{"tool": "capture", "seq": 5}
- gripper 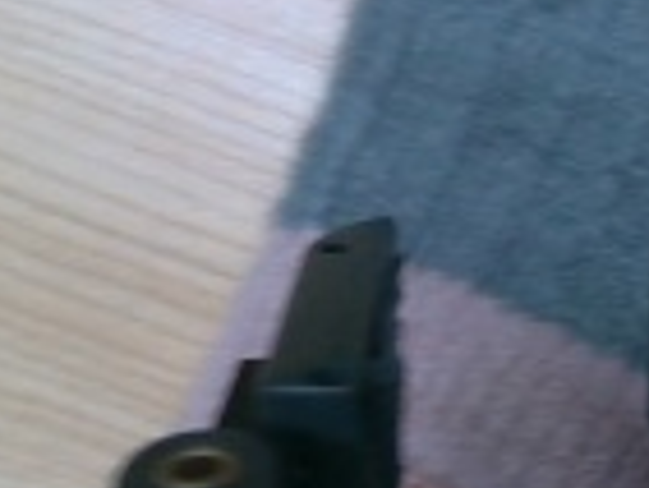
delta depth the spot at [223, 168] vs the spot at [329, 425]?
81 millimetres

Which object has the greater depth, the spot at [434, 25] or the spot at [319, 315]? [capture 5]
The spot at [434, 25]

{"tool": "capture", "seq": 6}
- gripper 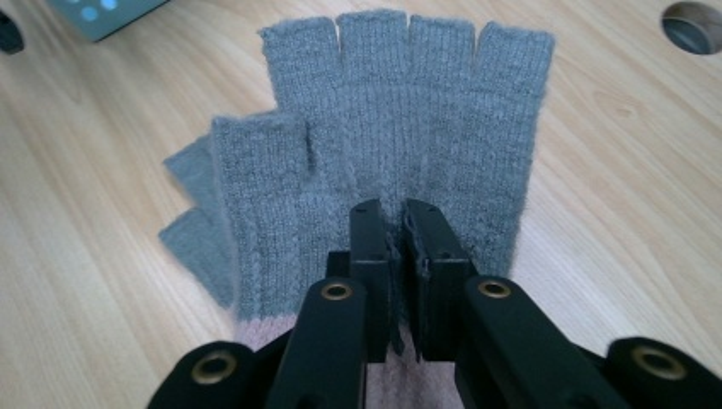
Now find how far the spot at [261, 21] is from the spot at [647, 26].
291 millimetres

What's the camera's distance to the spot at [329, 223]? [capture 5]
147 millimetres

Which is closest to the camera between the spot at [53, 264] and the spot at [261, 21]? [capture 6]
The spot at [53, 264]

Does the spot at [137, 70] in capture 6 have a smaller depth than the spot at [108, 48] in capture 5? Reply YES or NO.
NO

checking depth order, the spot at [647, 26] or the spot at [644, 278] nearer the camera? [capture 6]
The spot at [644, 278]

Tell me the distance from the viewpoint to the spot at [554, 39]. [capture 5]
146 millimetres

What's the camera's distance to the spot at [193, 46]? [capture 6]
274 millimetres

